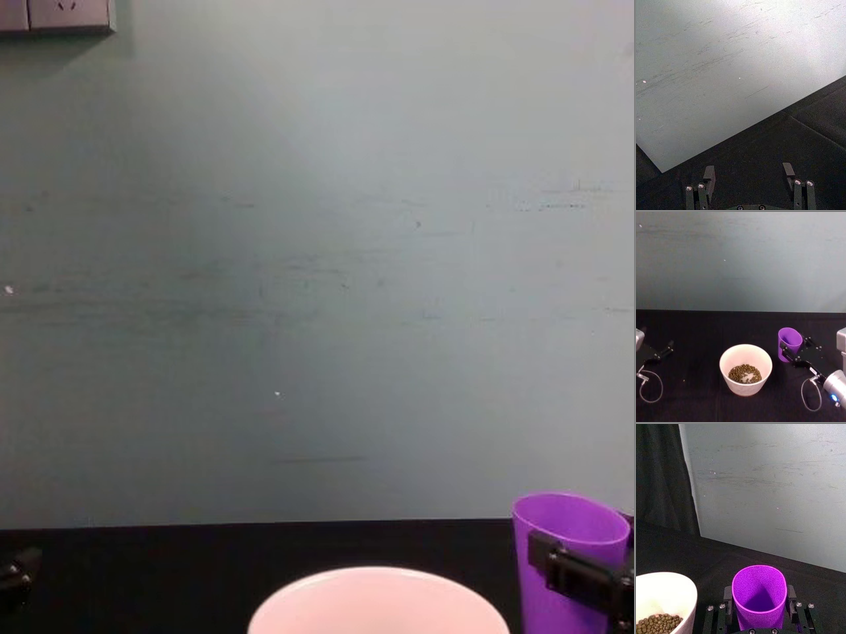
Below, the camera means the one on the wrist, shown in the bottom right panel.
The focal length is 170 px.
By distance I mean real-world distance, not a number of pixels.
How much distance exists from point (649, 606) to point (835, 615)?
0.910 feet

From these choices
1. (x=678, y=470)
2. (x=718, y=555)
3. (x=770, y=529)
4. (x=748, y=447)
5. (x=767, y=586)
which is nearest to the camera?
(x=767, y=586)

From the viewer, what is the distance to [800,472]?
602 mm

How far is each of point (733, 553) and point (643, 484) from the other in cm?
59.7

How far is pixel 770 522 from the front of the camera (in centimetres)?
73.4

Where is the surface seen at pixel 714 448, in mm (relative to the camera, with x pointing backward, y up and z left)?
(-767, 357, 117)

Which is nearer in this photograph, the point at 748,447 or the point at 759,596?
the point at 759,596

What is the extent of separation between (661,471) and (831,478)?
0.718 meters

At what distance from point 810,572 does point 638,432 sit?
0.836 m

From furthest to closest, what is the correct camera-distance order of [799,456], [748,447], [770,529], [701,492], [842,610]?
[701,492]
[770,529]
[748,447]
[799,456]
[842,610]

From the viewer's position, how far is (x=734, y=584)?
0.158m

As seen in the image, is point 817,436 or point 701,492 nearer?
point 817,436

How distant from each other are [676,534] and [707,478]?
37.4 centimetres

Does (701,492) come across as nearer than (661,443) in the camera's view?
No

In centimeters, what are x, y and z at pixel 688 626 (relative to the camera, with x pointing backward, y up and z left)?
(-18.0, -10.2, 5.4)

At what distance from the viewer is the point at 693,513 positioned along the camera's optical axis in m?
0.917

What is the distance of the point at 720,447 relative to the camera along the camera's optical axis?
2.459 ft

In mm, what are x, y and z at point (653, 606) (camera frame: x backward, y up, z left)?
(-252, -112, 126)

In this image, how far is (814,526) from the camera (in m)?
0.638

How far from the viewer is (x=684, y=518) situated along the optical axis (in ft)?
2.980

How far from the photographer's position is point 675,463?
2.697 ft

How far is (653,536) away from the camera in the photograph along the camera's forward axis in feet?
1.904

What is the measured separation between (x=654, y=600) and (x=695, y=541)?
0.929ft
